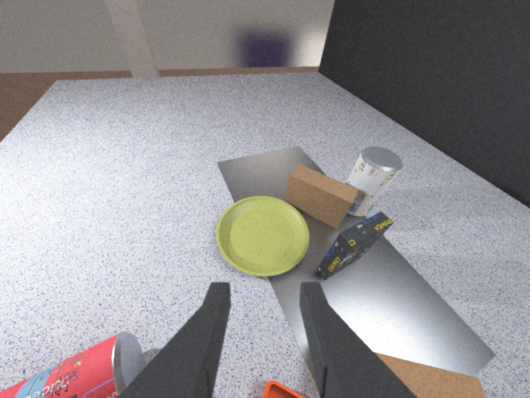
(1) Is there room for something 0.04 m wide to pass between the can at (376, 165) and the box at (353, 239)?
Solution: yes
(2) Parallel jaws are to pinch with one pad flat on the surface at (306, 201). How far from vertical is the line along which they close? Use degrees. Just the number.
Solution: 90
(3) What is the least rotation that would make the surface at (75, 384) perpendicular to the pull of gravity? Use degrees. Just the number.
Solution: 1
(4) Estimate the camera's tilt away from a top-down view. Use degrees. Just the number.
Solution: 42
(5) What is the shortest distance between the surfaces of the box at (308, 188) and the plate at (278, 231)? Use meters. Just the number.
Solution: 0.01
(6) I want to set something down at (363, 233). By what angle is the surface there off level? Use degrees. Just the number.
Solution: 0
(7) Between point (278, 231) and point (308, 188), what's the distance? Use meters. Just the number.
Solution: 0.09
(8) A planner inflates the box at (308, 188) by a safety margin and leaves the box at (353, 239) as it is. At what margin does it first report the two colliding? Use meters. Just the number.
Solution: 0.04
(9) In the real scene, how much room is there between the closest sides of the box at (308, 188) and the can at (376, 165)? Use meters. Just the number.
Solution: 0.01
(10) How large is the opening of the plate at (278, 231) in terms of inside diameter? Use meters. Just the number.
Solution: 0.15
